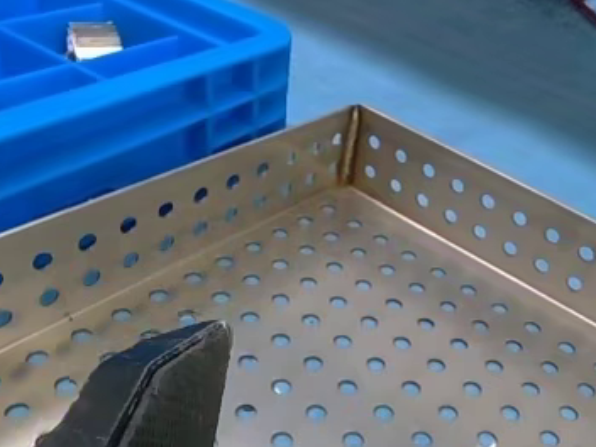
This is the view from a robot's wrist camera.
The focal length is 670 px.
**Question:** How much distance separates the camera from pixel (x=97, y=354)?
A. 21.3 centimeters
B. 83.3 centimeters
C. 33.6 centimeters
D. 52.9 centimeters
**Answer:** A

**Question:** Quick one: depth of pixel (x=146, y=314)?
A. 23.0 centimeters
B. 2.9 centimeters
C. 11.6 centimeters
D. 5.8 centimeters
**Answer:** A

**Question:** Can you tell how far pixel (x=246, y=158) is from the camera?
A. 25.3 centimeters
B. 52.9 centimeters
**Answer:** A

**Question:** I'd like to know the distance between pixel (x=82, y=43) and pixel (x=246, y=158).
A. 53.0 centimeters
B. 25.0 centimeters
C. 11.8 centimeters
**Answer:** C

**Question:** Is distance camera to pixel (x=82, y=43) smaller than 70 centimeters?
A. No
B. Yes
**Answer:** B

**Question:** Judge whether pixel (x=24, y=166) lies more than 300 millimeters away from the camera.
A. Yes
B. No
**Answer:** B

